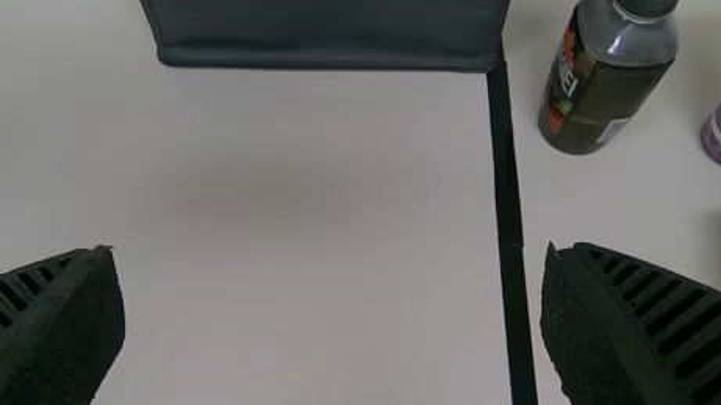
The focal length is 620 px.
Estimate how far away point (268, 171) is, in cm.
50.0
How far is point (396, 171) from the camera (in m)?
0.502
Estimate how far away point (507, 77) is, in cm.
54.4
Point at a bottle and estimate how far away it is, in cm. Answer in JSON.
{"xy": [616, 52], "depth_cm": 39.8}
